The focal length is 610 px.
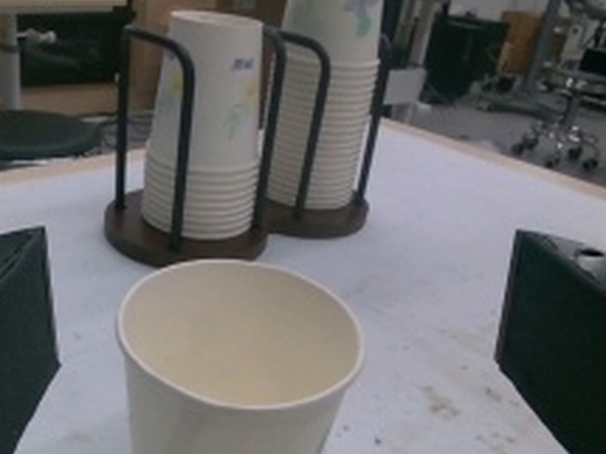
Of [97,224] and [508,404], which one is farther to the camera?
[97,224]

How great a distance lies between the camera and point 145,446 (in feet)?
0.536

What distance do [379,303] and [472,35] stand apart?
12.573ft

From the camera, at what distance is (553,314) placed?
0.099 metres

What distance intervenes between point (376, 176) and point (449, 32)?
3582mm

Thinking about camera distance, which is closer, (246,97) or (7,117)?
(246,97)

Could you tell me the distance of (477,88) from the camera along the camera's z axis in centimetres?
418.7

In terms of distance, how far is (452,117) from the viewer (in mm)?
3703

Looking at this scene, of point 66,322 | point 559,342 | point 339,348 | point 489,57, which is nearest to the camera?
point 559,342

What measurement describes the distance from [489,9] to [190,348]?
184.88 inches

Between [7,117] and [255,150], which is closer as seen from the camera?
[255,150]

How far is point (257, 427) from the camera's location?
14.5 centimetres

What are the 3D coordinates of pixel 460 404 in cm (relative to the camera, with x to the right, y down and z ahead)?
(7.2, 8.2, 29.0)

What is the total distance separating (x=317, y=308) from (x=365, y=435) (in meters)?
0.094

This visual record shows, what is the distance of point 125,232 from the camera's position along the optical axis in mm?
363

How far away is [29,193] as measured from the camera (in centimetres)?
41.9

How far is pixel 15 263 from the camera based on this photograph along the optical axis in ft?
0.275

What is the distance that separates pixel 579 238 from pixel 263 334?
38.6 centimetres

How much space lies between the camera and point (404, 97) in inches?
110.79

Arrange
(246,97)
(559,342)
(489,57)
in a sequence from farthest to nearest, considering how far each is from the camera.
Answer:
(489,57) > (246,97) > (559,342)

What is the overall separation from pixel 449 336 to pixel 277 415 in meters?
0.215

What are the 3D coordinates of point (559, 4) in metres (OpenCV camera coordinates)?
(1.573, -1.382, 4.115)

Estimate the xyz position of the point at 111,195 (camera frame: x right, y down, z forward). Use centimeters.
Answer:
(-14.2, -2.3, 43.8)
